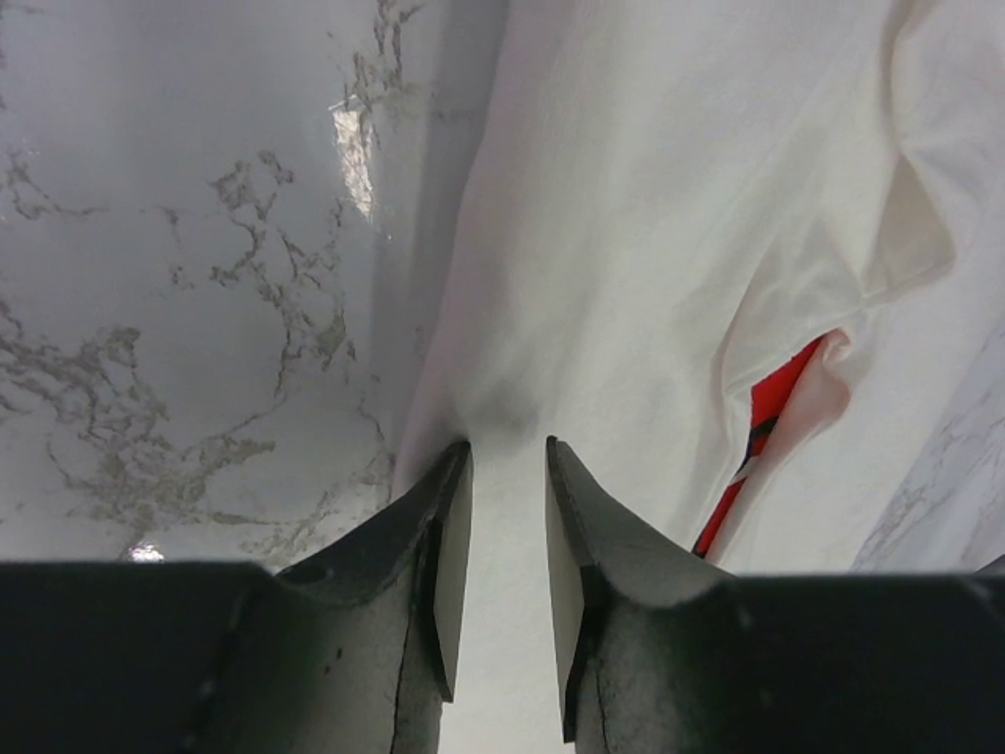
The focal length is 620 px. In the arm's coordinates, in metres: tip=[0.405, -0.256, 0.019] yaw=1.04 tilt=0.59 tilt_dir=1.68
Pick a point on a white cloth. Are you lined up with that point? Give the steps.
White cloth: at (707, 181)
Spot straight below the gripper: (489, 439)
Gap right in the picture ≈ 0.052 m
Gap up in the picture ≈ 0.060 m
Picture right, in the arm's axes = (cos(yaw), sin(yaw)) = (cos(1.04), sin(1.04)) = (0.506, 0.862)
Picture up, in the arm's axes = (-sin(yaw), cos(yaw)) = (-0.862, 0.506)
Move = gap right × picture right + gap up × picture up = 0.052 × (0.506, 0.862) + 0.060 × (-0.862, 0.506) = (-0.025, 0.075) m
Target = tip + move = (0.405, -0.256) + (-0.025, 0.075) = (0.380, -0.181) m
Distance to move = √((-0.025)² + 0.075²) = 0.079 m
Lined up (within 0.02 m)? 0.079 ≥ 0.02, so no
